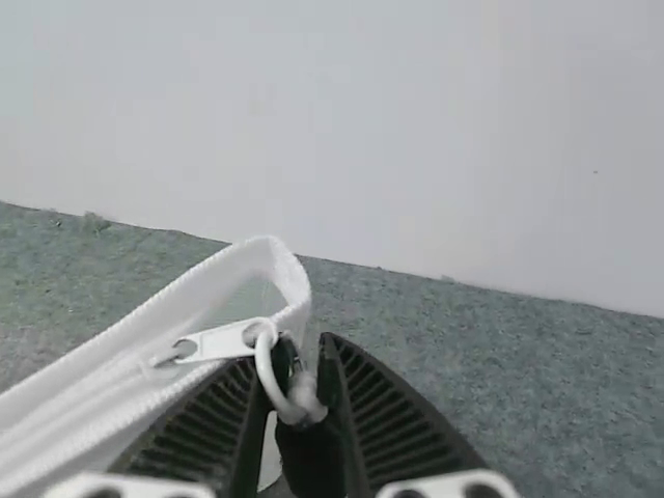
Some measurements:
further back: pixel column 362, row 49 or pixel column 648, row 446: Pixel column 362, row 49.
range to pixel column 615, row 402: 31.8 centimetres.
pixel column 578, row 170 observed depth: 33.9 centimetres.
